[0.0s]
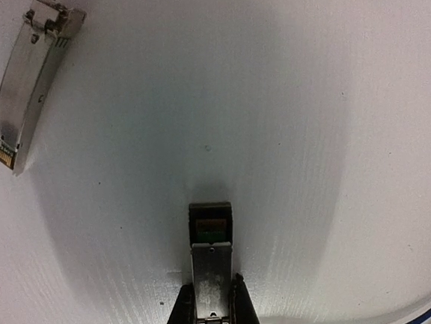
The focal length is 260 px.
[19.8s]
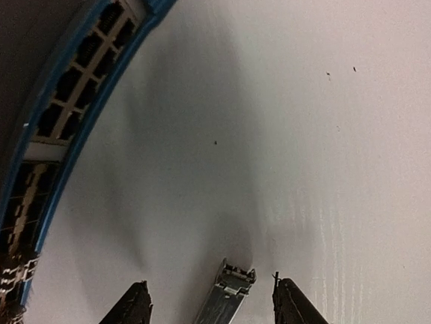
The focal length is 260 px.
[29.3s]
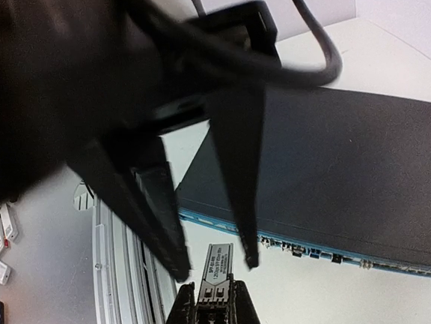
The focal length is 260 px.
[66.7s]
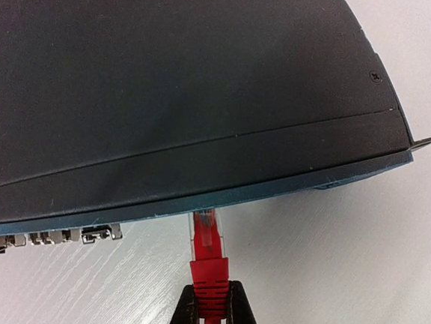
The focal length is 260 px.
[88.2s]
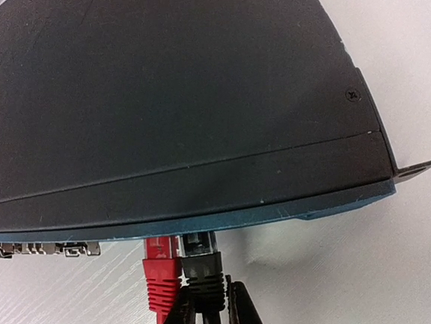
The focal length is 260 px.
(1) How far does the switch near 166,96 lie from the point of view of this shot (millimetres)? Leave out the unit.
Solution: 85
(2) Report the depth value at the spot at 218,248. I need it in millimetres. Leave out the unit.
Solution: 113
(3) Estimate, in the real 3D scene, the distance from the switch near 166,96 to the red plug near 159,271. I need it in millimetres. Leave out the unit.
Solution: 61
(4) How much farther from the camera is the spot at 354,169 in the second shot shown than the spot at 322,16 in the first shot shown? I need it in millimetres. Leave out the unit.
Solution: 36
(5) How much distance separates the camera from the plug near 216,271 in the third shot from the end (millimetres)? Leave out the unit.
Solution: 113
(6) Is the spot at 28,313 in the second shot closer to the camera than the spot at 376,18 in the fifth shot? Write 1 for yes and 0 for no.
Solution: 1
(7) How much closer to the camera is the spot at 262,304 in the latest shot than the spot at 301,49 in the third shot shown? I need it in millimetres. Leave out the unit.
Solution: 504
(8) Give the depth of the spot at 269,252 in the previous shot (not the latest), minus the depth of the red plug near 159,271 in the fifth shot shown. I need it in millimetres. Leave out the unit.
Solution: 28
